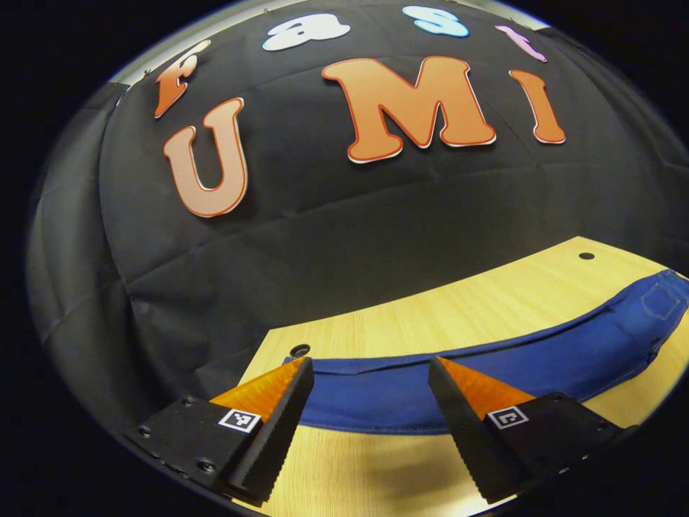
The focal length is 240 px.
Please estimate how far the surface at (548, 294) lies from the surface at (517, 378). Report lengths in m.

About 0.28 meters, straight-line.

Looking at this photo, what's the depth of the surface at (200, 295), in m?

0.62 meters from the camera.

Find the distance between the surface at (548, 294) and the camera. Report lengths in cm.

The camera is 38 centimeters from the surface at (548, 294).

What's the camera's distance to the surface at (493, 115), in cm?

Estimated at 38 centimeters.

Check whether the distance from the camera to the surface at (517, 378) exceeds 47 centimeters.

no

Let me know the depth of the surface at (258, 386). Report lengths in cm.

The depth is 10 centimeters.

